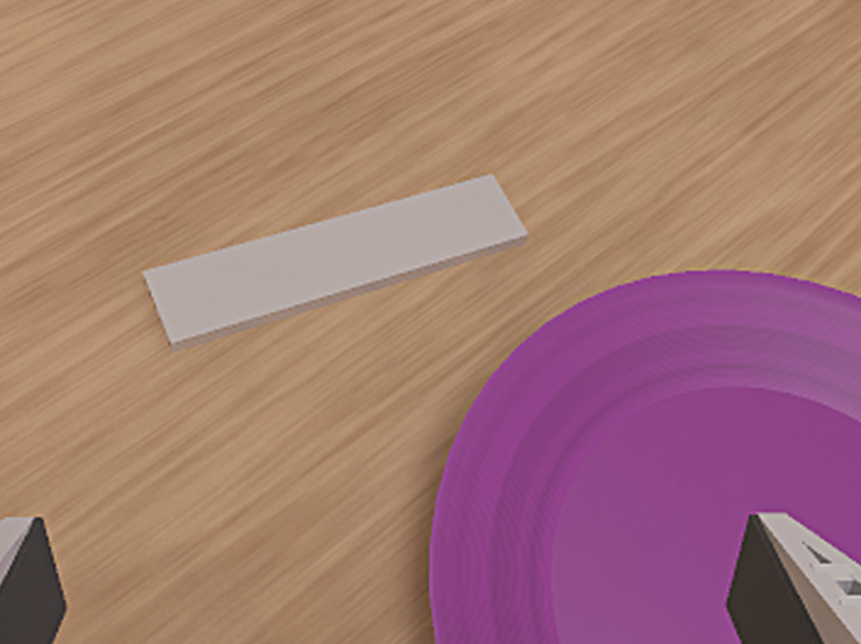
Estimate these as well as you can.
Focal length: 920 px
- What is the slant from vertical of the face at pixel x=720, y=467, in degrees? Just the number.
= 90
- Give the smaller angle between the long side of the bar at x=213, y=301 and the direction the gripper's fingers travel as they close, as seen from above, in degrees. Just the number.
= 24
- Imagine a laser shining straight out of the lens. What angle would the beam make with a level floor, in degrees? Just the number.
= 57
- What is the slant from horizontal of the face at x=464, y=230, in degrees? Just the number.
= 0
